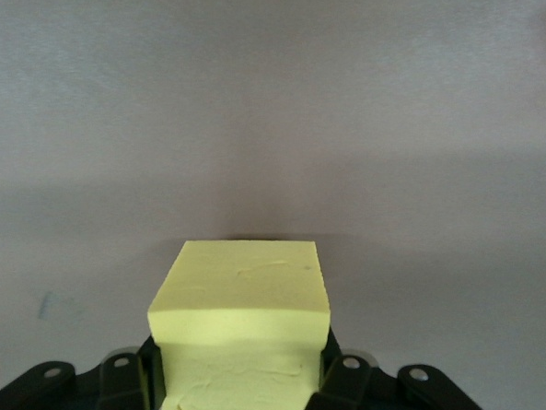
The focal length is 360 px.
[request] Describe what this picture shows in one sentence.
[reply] The picture shows a close view of a yellow block between the black fingers of a gripper, with a mostly bare grey surface beyond it.
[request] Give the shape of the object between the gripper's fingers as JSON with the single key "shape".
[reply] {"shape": "rectangular block"}
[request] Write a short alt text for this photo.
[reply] A pale yellow block sits between black gripper fingers against a plain grey surface.
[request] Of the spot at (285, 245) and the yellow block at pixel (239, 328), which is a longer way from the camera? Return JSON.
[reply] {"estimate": "spot at (285, 245)"}
